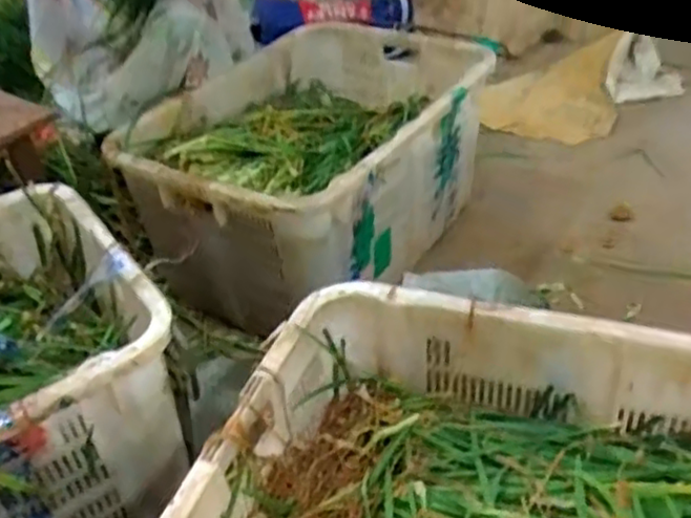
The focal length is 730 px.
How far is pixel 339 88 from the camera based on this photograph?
186.5cm

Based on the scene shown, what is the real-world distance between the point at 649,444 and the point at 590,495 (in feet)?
0.459

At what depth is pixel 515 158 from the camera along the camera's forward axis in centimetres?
182.3

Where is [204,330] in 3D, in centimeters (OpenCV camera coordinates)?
(-27.8, 14.1, 144.4)

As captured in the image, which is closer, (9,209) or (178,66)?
(9,209)

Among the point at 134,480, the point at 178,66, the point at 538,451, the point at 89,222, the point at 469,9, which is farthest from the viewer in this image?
the point at 469,9

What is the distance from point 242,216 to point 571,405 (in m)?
0.602

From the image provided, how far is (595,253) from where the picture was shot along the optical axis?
4.974ft

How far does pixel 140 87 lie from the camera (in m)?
1.562

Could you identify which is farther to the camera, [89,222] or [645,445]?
[89,222]

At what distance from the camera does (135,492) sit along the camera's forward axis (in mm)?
1017

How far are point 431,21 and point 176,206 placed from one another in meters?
1.478

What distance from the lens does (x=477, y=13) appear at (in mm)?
2144

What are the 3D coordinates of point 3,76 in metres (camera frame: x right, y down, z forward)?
(-1.134, -0.608, 2.436)

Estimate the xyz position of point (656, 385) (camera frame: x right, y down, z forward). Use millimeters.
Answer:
(340, 138, 803)

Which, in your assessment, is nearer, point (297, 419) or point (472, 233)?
point (297, 419)

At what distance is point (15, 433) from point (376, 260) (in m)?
0.708

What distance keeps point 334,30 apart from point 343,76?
128 mm

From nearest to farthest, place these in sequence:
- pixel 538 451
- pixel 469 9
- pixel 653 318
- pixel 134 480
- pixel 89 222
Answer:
1. pixel 538 451
2. pixel 134 480
3. pixel 89 222
4. pixel 653 318
5. pixel 469 9

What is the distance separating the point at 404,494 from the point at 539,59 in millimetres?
2000

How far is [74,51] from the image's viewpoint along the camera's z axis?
1.674m

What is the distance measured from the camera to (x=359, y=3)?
8.031ft

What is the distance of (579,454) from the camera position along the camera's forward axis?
30.42 inches
